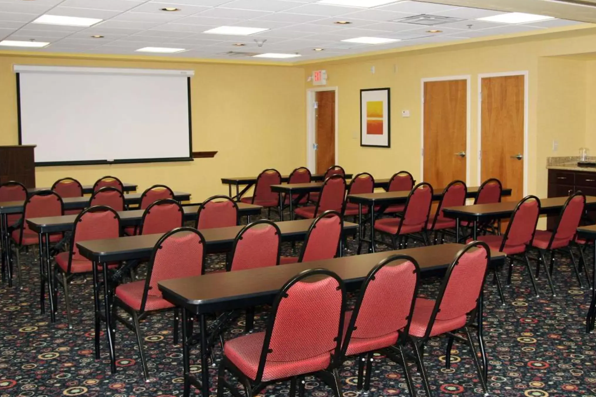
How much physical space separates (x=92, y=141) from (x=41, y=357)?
24.6 feet

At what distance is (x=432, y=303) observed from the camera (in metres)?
4.02

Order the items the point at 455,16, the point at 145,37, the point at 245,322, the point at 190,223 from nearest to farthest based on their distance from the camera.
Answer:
1. the point at 245,322
2. the point at 455,16
3. the point at 145,37
4. the point at 190,223

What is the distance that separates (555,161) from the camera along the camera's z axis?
9.23 meters

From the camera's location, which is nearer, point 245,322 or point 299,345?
point 299,345

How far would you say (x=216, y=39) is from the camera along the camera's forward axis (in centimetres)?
899

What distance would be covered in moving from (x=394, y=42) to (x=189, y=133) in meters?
4.77

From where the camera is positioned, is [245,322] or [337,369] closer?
[337,369]

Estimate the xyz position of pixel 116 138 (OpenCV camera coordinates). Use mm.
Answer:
(-3176, -1066, 11859)

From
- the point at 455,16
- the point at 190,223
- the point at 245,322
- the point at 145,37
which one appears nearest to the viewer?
the point at 245,322

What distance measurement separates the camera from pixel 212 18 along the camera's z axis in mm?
7177

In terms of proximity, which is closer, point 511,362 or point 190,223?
point 511,362

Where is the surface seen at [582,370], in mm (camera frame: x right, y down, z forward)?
(1790, 1083, 4107)

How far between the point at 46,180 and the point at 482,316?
904cm

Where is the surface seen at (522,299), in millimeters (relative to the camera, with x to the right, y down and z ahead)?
(1975, 895, 5747)

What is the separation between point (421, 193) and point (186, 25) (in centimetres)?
334

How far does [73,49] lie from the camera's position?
33.9ft

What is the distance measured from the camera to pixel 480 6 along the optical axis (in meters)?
5.99

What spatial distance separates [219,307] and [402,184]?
19.4 feet

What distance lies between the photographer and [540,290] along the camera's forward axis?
6.02 m

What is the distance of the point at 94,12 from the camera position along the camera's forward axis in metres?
6.79

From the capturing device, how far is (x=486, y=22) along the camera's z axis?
24.1 feet

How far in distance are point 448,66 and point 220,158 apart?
16.0 ft
